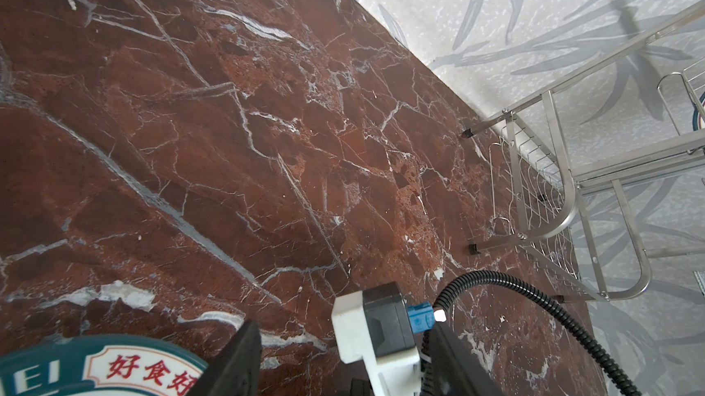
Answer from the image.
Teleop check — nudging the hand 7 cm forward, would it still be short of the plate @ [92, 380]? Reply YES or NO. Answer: NO
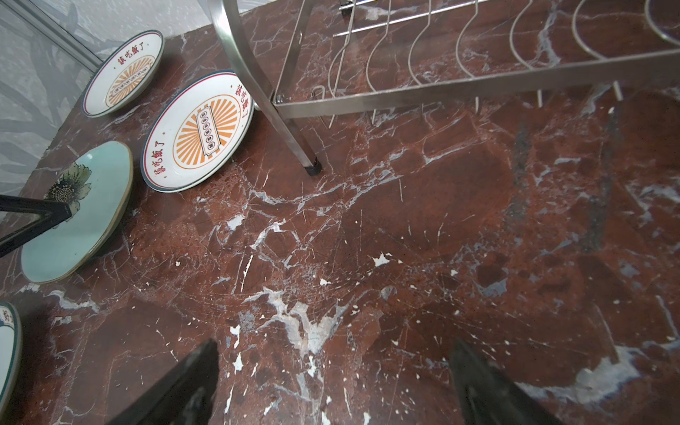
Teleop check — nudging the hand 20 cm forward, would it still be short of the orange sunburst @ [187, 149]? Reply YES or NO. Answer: YES
